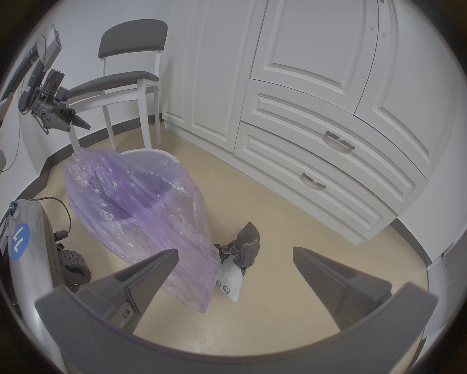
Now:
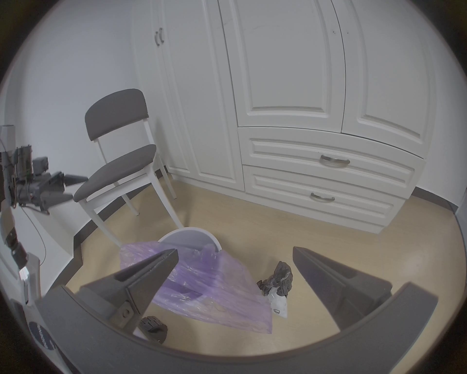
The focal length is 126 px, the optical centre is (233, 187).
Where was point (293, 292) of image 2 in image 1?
[253, 274]
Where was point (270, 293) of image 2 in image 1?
[225, 262]
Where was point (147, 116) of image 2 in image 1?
[161, 48]
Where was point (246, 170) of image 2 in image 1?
[242, 128]
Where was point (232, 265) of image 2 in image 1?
[183, 184]
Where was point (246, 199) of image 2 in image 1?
[232, 164]
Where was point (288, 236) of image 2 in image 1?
[264, 211]
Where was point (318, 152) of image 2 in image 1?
[325, 127]
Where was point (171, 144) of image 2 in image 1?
[175, 86]
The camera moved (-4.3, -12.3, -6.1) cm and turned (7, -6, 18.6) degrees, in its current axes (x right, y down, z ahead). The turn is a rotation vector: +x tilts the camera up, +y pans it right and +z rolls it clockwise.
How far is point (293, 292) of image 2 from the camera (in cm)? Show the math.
Same point in image 1: (253, 274)
Lens distortion: too large to triangulate
Depth ~ 34.9 cm
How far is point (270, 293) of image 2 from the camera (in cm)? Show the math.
Same point in image 1: (225, 262)
Lens distortion: too large to triangulate
Depth ~ 31.2 cm
